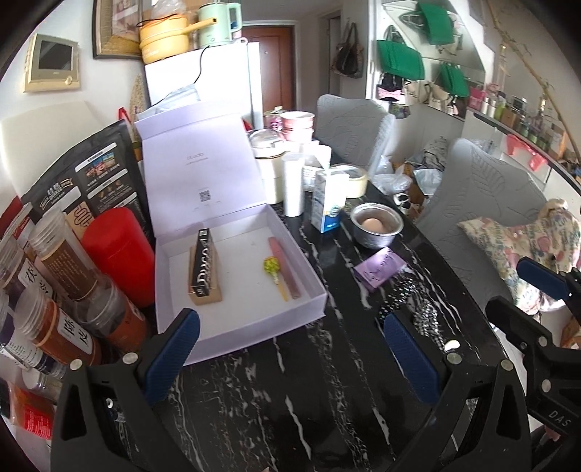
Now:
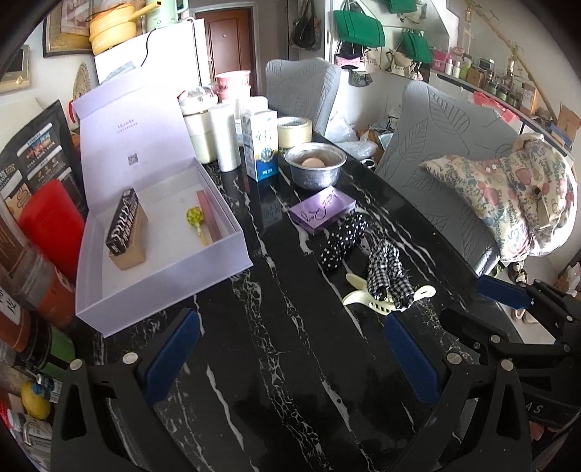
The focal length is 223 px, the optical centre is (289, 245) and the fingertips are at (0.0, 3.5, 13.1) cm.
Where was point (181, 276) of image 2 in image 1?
[268, 324]
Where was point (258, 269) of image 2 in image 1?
[328, 319]
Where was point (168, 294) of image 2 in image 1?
[252, 336]
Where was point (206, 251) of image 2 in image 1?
[297, 308]
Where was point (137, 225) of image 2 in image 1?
[214, 266]
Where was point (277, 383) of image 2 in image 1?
[341, 409]
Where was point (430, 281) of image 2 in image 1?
[456, 335]
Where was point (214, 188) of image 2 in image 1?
[289, 241]
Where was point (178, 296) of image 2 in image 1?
[260, 338]
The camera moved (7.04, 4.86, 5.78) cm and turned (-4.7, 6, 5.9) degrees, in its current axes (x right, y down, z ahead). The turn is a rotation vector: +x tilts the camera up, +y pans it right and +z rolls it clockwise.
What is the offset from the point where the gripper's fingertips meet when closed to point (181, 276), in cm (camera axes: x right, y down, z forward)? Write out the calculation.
Match in image 1: (268, 324)
Lens distortion: too large to triangulate
Depth by eye ≈ 21.2 cm
Right of the camera ≈ -11.3 cm
Down from the camera ≈ 3.2 cm
From the fingertips = (right, down, depth) - fingertips = (-11.3, 3.2, 21.2) - (0.0, 3.5, 13.1) = (-11.3, -0.3, 8.1) cm
Is that point where the fingertips would close? no
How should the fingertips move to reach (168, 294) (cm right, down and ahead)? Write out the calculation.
Match in image 1: (252, 336)
Lens distortion: too large to triangulate
Depth by eye ≈ 21.6 cm
Right of the camera ≈ -13.3 cm
Down from the camera ≈ 5.4 cm
From the fingertips = (right, down, depth) - fingertips = (-13.3, 5.4, 21.6) - (0.0, 3.5, 13.1) = (-13.3, 1.9, 8.5) cm
Is that point where the fingertips would close? no
